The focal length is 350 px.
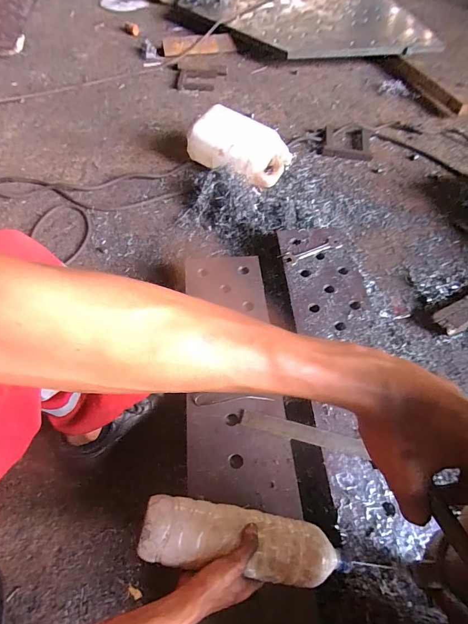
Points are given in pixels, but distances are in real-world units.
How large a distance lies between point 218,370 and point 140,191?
1093mm

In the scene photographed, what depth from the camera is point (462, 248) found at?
42.42 inches

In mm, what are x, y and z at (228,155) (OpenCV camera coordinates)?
(-23, -455, 1125)

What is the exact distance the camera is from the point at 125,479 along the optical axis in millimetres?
666

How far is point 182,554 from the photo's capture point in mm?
426

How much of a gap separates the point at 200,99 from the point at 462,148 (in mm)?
1004

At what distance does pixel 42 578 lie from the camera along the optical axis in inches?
21.86

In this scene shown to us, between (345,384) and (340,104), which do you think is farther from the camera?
(340,104)

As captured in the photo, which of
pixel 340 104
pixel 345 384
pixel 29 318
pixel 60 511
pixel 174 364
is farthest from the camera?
pixel 340 104

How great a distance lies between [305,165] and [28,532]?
1.291 meters

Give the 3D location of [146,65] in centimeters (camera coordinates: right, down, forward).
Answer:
(-39.6, -106.0, 167.7)

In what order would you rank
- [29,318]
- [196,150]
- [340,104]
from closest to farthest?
[29,318] → [196,150] → [340,104]

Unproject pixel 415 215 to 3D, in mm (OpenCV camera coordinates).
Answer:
(566, -284, 1167)

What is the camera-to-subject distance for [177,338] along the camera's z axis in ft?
0.662

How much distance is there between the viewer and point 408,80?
1.594 metres

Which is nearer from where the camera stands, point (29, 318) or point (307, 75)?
point (29, 318)

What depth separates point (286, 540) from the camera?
46.2 cm

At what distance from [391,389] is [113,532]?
0.617 metres

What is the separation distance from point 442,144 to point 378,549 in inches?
54.73

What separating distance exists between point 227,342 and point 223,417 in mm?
491

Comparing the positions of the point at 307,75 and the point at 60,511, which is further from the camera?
the point at 307,75

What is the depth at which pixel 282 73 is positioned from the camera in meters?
1.617

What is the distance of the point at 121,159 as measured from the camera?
4.242 feet
